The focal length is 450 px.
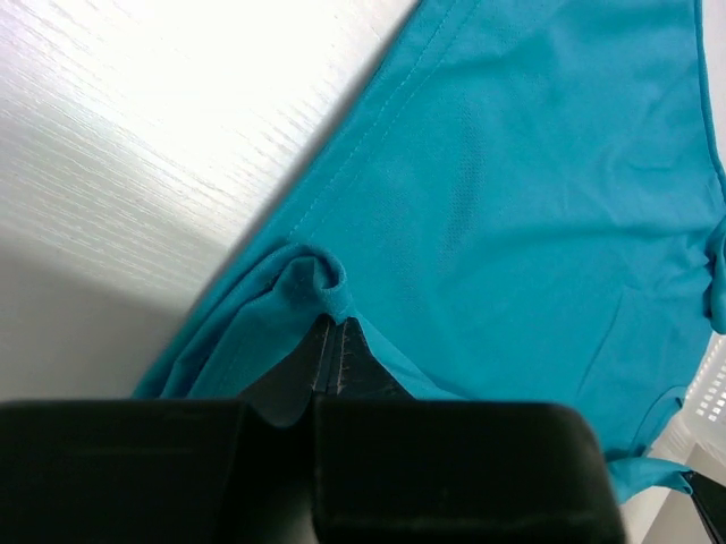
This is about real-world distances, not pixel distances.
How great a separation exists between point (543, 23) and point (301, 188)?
0.13 m

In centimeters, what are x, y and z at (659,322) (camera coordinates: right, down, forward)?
(27.2, 4.1, 39.2)

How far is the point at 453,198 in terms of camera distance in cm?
18.7

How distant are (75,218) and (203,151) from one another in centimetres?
3.8

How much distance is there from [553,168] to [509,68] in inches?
2.48

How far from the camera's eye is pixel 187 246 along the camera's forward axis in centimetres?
13.2

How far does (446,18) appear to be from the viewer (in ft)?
0.50

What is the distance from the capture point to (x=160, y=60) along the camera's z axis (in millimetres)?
112

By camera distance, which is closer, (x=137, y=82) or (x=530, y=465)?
(x=530, y=465)

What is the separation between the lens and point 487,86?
0.18 meters

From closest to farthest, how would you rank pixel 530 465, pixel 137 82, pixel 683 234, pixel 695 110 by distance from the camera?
pixel 530 465, pixel 137 82, pixel 695 110, pixel 683 234

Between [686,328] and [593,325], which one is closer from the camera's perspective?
[593,325]

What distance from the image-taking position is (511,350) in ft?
0.85

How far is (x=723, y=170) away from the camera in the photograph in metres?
0.34

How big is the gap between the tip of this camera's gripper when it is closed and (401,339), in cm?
5.7

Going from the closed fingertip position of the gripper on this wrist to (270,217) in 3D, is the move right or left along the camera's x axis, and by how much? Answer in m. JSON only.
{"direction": "left", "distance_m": 0.022}

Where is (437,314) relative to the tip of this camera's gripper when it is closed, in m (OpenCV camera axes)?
(0.044, 0.001, 0.058)

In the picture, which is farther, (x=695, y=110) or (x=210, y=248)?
(x=695, y=110)

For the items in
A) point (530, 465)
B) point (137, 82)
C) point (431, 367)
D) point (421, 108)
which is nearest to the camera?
point (530, 465)

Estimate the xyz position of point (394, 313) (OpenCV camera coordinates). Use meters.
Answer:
(0.017, 0.016, 0.190)

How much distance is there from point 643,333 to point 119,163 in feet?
1.36

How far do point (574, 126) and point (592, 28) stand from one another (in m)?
0.04

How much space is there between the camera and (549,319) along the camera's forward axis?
27.4 cm

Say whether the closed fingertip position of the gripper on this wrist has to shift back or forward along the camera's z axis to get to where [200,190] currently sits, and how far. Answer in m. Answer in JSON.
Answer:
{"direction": "back", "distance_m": 0.020}

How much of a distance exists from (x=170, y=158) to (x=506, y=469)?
0.12 meters

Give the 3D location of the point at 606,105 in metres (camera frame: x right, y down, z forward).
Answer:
(0.132, -0.089, 0.230)

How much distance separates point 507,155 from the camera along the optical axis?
0.650ft
